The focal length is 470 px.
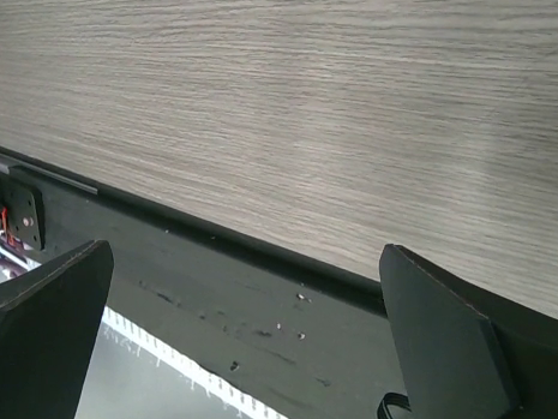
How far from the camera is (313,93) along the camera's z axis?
0.245 metres

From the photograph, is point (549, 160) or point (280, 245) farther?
point (280, 245)

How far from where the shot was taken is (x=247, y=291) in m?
0.319

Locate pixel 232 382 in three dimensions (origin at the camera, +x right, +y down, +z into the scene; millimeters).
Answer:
(-36, 130, 357)

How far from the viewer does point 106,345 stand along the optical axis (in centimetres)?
46.5

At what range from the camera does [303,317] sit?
0.971 ft

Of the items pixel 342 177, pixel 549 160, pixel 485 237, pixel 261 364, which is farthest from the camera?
pixel 261 364

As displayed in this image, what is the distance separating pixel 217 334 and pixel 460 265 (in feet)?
0.629

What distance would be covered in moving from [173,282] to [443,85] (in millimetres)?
248

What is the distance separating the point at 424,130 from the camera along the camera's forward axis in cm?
21.7

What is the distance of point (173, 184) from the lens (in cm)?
33.4

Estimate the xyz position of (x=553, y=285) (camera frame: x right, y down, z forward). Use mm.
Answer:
(116, 32, 205)

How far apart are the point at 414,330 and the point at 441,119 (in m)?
0.121

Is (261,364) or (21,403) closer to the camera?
(21,403)

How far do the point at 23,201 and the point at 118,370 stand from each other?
0.654ft

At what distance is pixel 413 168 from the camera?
0.741 ft

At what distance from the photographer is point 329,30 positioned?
0.229m

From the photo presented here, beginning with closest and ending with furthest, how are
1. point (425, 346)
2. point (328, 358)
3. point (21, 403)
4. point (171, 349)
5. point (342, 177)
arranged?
point (21, 403)
point (425, 346)
point (342, 177)
point (328, 358)
point (171, 349)

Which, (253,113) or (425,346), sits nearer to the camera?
(425,346)

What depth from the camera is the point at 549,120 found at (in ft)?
0.614

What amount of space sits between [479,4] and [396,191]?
8.9 centimetres

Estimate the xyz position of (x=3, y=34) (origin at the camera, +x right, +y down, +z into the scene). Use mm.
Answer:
(-261, -165, 420)

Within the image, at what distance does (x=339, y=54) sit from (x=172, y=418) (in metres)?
0.356
